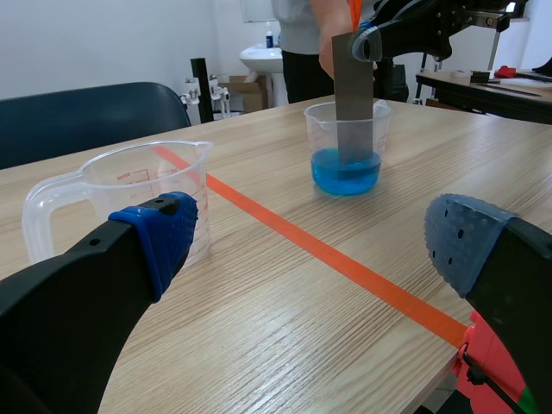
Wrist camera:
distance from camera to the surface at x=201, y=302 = 24.0 cm.
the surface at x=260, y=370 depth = 19.0 cm.
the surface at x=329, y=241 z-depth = 30.1 cm.
